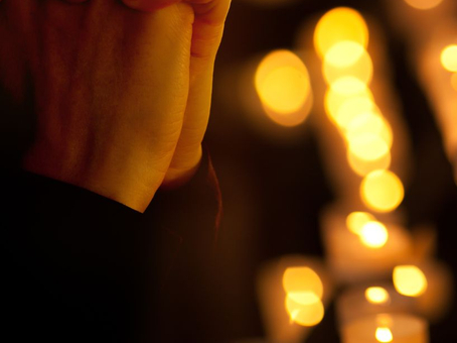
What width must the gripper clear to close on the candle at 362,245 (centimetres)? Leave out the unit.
4.5
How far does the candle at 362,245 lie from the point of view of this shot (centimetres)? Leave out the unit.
69.2
